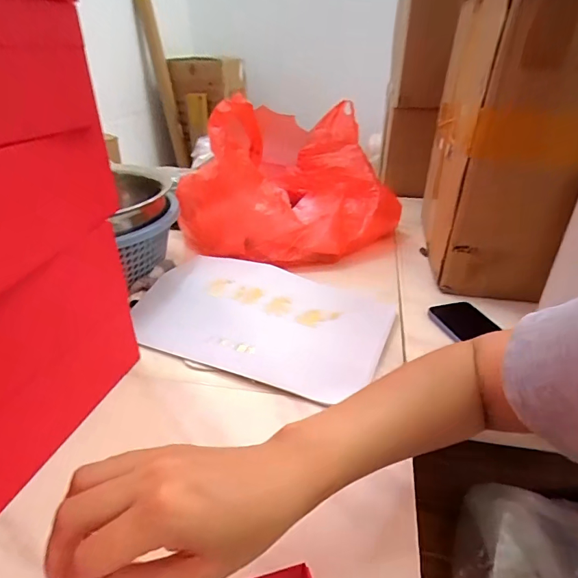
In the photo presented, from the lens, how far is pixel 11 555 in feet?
1.03

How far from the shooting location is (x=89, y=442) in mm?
430

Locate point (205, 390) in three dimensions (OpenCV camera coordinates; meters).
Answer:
(-0.099, 0.121, 0.490)

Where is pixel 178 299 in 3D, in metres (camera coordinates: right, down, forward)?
(-0.161, 0.016, 0.606)

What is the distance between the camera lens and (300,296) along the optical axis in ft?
2.03

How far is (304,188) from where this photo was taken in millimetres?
971

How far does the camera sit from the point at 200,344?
1.780 ft

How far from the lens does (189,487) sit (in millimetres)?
202

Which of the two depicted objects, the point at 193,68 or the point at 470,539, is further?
the point at 193,68

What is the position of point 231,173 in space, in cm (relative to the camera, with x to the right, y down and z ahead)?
(-9.7, -19.1, 71.2)

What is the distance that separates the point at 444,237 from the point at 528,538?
75.3cm

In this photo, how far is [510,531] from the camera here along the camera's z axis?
97.7 cm

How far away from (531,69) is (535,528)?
0.96 m

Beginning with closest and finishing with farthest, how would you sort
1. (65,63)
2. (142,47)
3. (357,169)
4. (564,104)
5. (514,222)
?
1. (65,63)
2. (564,104)
3. (514,222)
4. (357,169)
5. (142,47)

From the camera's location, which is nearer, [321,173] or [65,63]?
[65,63]

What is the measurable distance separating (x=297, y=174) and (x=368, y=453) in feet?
2.51

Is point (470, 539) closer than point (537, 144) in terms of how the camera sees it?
No

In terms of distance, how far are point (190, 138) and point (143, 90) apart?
358 mm

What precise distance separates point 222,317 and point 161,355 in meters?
0.09

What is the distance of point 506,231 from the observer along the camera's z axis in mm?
599

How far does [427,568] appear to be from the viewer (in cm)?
103.5

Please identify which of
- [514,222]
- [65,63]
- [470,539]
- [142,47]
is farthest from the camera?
[142,47]

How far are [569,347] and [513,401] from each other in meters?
0.05
